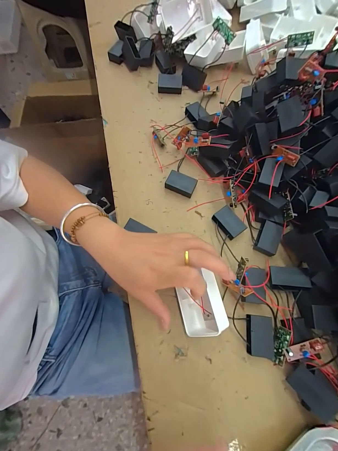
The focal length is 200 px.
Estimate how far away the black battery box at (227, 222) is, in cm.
31.7
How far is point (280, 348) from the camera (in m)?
0.257
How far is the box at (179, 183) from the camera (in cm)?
33.7
